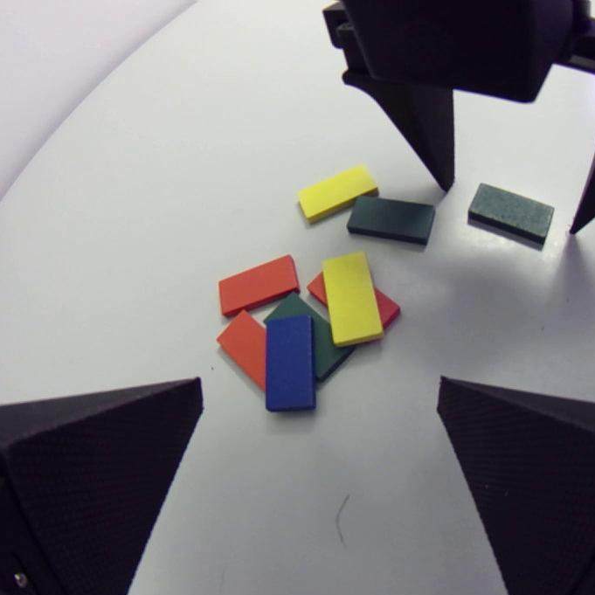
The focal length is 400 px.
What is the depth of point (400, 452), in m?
0.147
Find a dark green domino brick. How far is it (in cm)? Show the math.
Pixel: (390, 219)
Edges: (352, 213), (431, 225)
Apparent size = sqrt((431 - 352)^2 + (225 - 213)^2) = 80 px
True size: about 4.1 cm
Depth = focal length * true size / apparent size = 400 * 4.1 / 80 = 20.5 cm
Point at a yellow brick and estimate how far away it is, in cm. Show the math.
Pixel: (328, 197)
Edges: (302, 209), (371, 177)
Apparent size = sqrt((371 - 302)^2 + (209 - 177)^2) = 76 px
True size: about 4.2 cm
Depth = focal length * true size / apparent size = 400 * 4.2 / 76 = 22.1 cm
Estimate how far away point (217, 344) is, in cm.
19.6
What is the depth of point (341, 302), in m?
0.174
